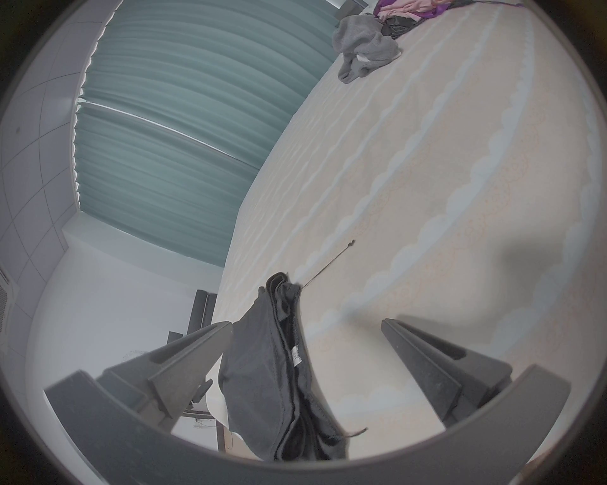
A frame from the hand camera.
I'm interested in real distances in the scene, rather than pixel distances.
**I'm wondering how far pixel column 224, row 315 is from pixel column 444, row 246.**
~60.9 cm

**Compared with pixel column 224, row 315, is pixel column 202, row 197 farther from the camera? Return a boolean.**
true

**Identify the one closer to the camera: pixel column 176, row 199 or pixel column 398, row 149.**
pixel column 398, row 149

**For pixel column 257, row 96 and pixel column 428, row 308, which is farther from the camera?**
pixel column 257, row 96

